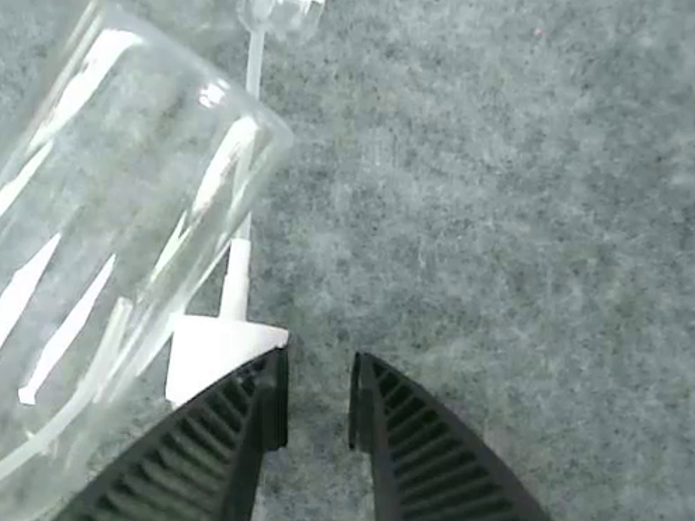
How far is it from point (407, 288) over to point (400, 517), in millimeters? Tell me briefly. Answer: approx 64 mm
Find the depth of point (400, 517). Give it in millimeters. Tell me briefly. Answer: Somewhere near 89 mm.
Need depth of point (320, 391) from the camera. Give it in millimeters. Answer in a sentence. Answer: I'd estimate 144 mm.
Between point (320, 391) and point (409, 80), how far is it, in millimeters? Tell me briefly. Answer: roughly 74 mm
